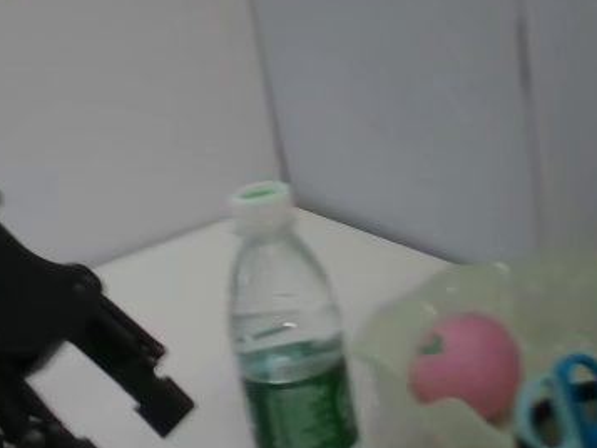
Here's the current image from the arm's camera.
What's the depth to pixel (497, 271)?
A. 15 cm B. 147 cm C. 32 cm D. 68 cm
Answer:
D
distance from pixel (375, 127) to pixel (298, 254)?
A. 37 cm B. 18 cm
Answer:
A
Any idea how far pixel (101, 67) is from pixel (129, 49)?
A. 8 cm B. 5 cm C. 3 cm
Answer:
C
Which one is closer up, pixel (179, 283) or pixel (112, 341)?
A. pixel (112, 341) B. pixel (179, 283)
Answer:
A
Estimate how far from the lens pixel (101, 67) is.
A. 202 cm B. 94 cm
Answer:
B
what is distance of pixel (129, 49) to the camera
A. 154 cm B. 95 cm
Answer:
B
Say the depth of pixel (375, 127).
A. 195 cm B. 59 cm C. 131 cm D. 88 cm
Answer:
D
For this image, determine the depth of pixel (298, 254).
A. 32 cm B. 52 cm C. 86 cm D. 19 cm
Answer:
B
